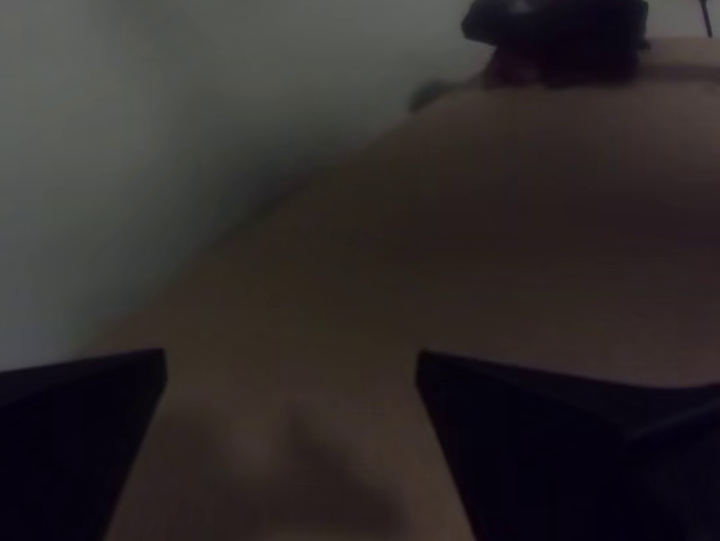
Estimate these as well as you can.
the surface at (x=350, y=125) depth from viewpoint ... 0.795 meters
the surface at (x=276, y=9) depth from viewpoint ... 0.645 meters
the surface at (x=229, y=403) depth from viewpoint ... 0.256 meters
